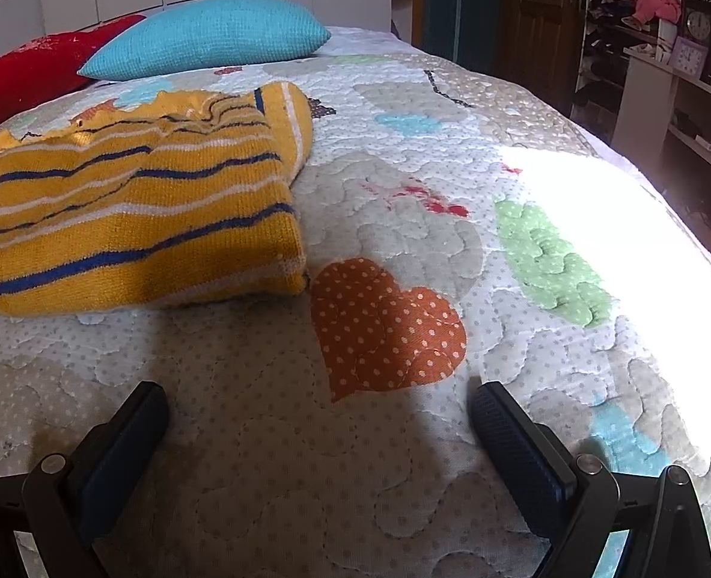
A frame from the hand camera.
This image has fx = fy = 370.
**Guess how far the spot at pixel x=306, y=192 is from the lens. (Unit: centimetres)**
18.7 cm

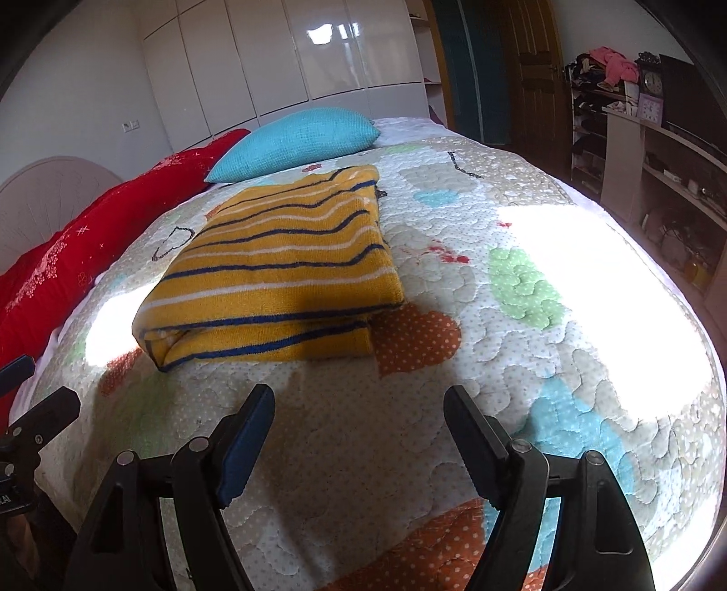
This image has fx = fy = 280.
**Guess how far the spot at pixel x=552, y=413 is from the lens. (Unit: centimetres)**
10.7 cm

